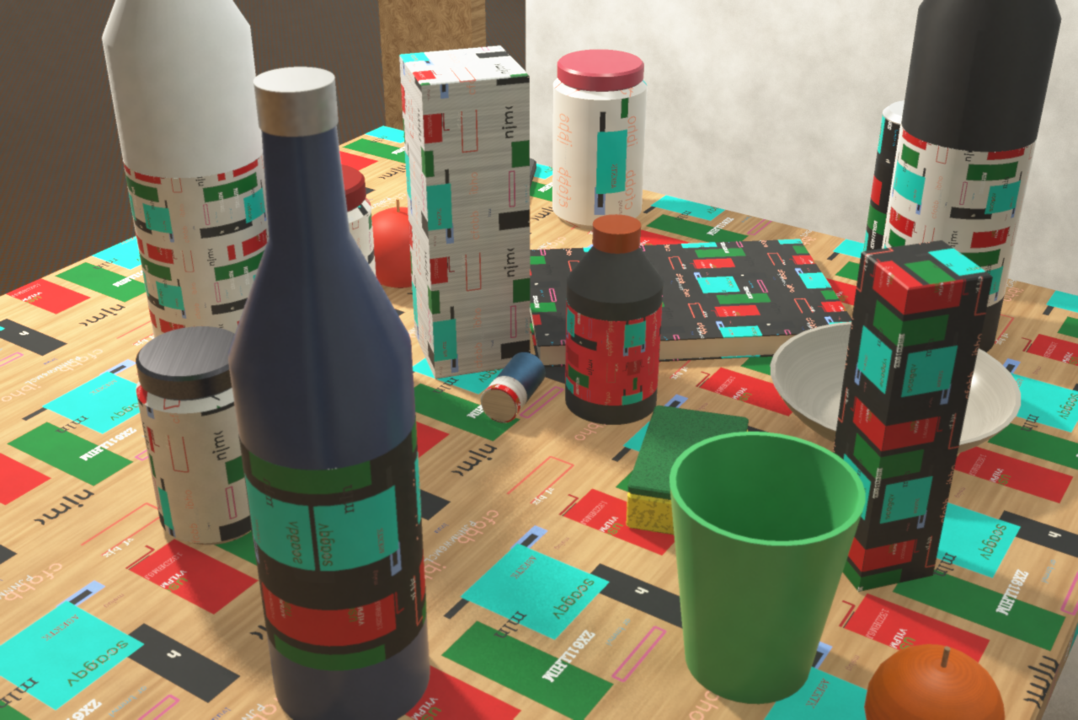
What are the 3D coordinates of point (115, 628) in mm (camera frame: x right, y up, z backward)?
(-218, -138, -655)

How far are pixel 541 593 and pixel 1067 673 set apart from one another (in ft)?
3.342

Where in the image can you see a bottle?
(328, 433)

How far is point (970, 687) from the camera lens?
21.49 inches

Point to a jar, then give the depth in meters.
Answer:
(193, 435), 0.670 meters

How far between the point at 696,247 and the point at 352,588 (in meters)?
0.542

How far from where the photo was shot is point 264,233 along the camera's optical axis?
828 mm

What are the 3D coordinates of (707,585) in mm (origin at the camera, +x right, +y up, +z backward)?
(76, -102, -576)

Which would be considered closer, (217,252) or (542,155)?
(217,252)

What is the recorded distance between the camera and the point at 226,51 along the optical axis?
2.476 feet

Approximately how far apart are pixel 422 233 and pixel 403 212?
0.449ft

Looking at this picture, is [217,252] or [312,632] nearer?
[312,632]

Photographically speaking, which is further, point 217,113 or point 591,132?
point 591,132

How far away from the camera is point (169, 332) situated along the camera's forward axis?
0.697m

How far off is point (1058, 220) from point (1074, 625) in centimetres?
69.1

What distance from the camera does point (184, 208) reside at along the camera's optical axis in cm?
78.6

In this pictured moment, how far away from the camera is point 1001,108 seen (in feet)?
2.628

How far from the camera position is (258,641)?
25.45 inches

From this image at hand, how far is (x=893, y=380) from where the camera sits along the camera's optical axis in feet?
2.010
